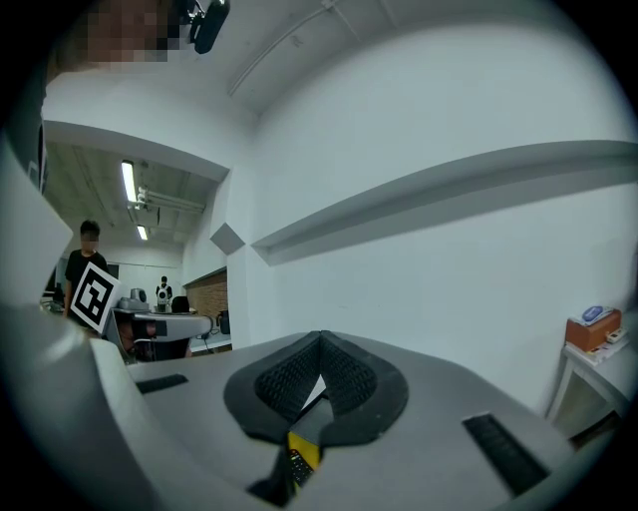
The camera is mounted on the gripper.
(1) Is the point at column 244, row 206 set back farther from the camera than the point at column 200, row 308? Write 1 for yes and 0 for no.
Solution: 0
(2) the point at column 379, row 322 or the point at column 424, row 325 nearer to camera
Solution: point at column 424, row 325
(3) Which object lies further away from the lens, the point at column 442, row 264 or the point at column 192, row 208?
Solution: point at column 192, row 208
(4) The point at column 192, row 208 and the point at column 244, row 132: distance? In inches, please.
Solution: 84.2
(5) Give the depth of the point at column 244, row 132 relative to the camera. In inches, please.
Solution: 47.5
